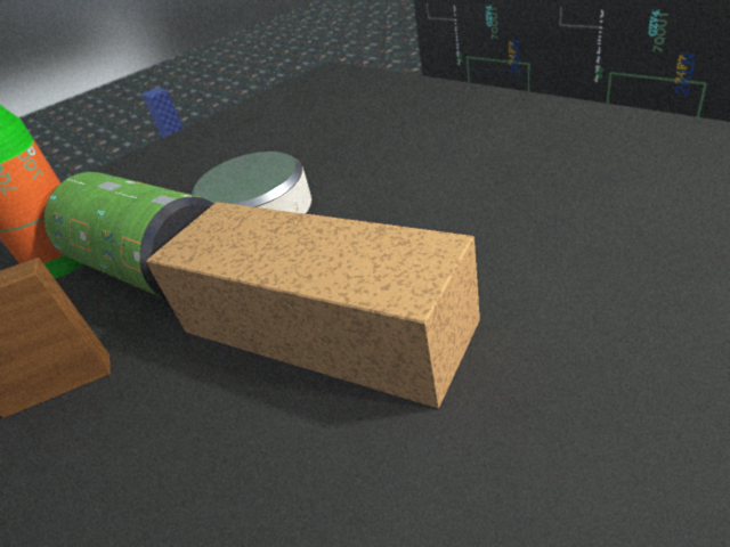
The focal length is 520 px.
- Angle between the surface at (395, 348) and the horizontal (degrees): 90°
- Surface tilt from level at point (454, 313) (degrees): 90°
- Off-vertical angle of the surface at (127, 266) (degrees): 12°
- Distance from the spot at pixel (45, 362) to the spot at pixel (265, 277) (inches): 5.3 in
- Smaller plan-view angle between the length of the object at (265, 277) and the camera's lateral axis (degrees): 28°
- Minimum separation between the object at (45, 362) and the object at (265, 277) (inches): 1.8 in
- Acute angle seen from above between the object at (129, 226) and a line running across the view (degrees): 34°
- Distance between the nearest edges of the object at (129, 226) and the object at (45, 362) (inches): 1.4 in
